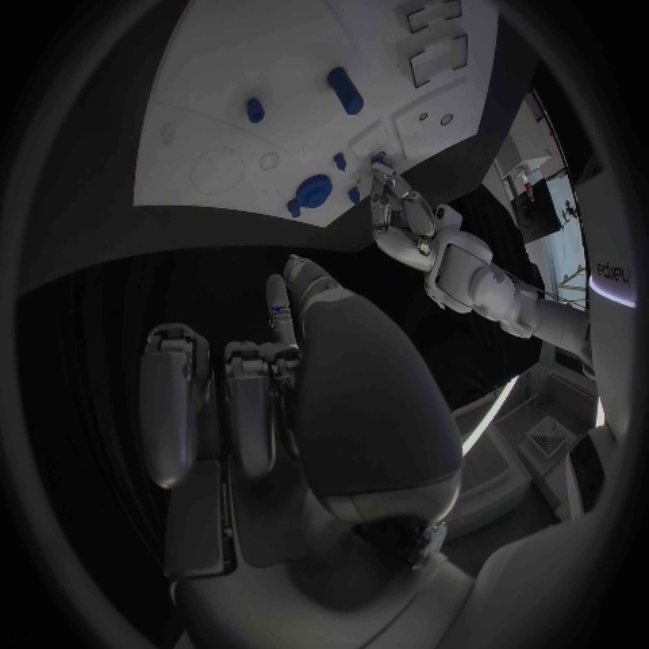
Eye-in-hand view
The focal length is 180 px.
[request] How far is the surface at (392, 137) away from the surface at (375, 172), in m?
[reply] Best guess: 0.053 meters.
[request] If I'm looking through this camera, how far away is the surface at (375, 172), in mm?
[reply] 237 millimeters from the camera.
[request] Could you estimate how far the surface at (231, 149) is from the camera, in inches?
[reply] Looks like 5.6 inches.
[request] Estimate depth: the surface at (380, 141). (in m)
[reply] Its depth is about 0.196 meters.
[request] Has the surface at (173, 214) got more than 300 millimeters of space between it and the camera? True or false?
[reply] False.
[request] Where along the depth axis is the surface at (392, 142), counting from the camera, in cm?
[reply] It's about 20.6 centimeters away.
